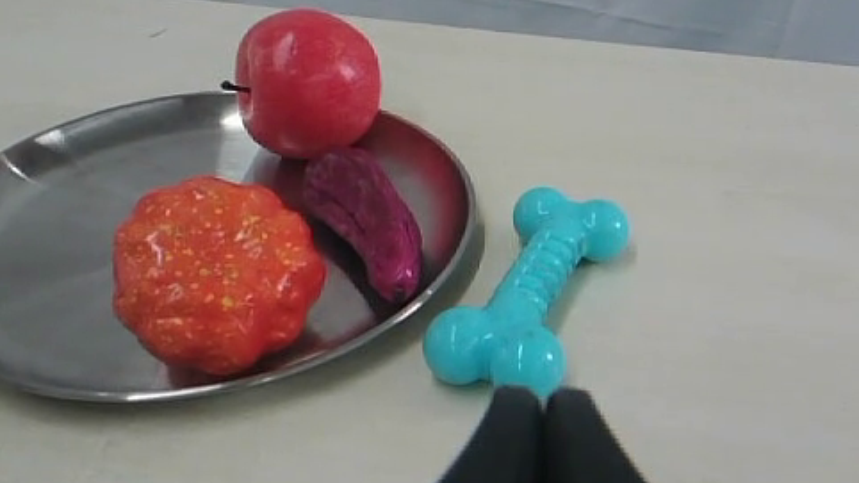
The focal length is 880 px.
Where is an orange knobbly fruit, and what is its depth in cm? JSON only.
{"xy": [216, 273], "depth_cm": 33.6}
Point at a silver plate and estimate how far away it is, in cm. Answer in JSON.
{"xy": [41, 223], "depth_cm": 43.9}
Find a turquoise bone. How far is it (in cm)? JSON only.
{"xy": [528, 284], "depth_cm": 38.3}
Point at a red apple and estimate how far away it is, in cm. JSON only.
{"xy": [307, 79], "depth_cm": 46.1}
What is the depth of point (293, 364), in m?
0.351
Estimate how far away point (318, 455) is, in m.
0.332
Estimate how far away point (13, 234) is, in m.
0.430
